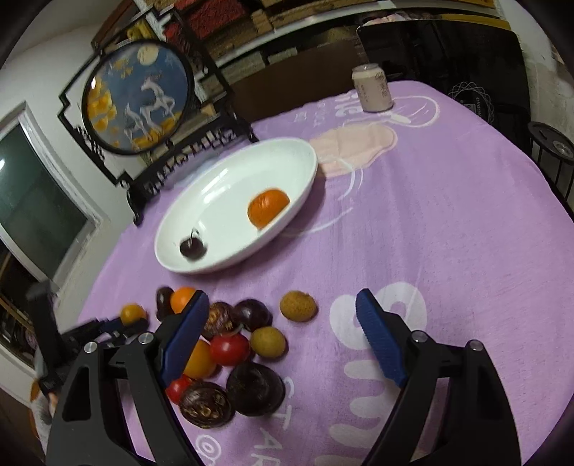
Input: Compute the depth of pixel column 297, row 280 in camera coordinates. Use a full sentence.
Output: Pixel column 297, row 280 sits 7.4 in from the camera.
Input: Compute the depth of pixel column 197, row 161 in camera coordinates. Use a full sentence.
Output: Pixel column 197, row 161 sits 20.9 in from the camera.
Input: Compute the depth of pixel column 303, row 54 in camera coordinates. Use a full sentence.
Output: Pixel column 303, row 54 sits 31.1 in from the camera.
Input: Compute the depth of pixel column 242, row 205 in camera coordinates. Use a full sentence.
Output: Pixel column 242, row 205 sits 11.9 in from the camera.
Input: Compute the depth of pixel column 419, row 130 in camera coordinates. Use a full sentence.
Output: Pixel column 419, row 130 sits 9.8 in from the camera.
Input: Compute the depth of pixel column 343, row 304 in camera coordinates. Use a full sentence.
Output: Pixel column 343, row 304 sits 6.1 in from the camera.
